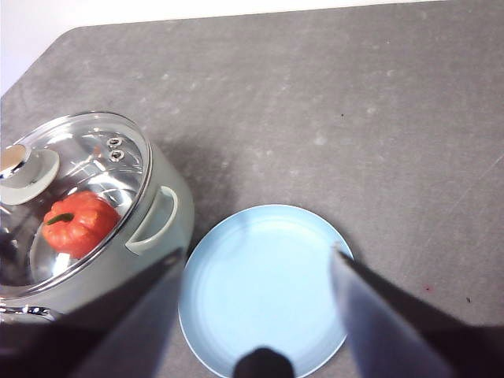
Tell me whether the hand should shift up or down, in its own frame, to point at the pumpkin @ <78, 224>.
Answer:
down
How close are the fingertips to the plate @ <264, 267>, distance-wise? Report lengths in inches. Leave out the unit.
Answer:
11.5
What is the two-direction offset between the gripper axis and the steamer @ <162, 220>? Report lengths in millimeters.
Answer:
left: 99; down: 93
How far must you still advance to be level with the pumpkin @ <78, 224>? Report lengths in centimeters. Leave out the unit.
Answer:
23.7
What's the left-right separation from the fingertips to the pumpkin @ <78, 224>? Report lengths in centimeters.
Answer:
left: 19.7
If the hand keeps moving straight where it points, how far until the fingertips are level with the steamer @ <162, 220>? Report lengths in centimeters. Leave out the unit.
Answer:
21.8
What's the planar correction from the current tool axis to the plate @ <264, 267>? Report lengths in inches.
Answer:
right: 0.3; down: 6.5
